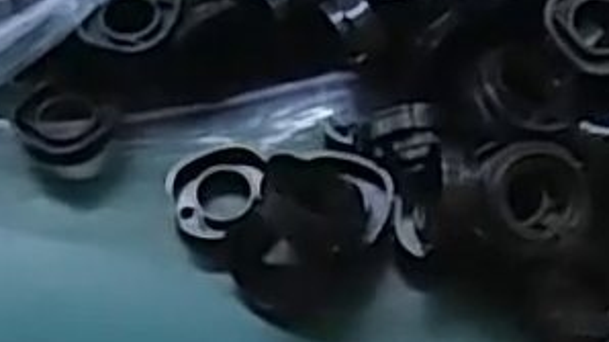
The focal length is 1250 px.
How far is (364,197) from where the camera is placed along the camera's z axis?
29.5 cm

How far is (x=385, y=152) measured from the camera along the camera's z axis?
296 millimetres

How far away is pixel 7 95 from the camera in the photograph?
31.3 centimetres

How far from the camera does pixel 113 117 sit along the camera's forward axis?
321mm

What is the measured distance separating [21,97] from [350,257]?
0.093m

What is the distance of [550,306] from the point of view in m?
0.287

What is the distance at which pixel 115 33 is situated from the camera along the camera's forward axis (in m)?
0.316

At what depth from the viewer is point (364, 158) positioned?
29.6 cm

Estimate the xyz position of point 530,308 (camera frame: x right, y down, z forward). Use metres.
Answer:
(0.052, 0.032, 0.288)

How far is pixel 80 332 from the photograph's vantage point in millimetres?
300

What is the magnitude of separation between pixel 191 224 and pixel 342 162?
4.1 centimetres

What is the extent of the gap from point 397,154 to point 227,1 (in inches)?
2.35

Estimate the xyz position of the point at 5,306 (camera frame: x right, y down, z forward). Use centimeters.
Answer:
(-7.2, 3.3, 30.4)

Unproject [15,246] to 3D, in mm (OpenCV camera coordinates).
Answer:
(-72, 19, 314)

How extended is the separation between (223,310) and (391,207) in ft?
0.155

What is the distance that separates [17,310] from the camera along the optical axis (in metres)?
0.304

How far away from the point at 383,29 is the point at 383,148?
0.028m
